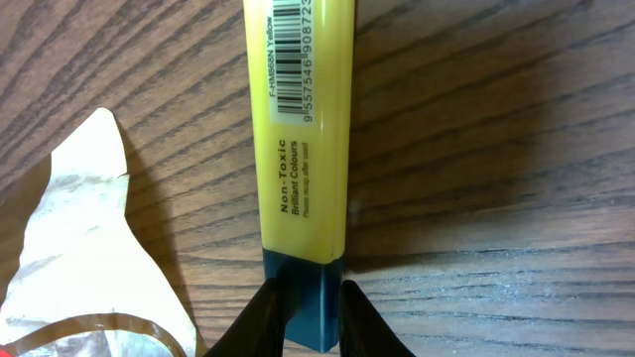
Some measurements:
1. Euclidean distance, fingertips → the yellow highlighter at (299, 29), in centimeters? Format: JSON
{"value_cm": 7.2}
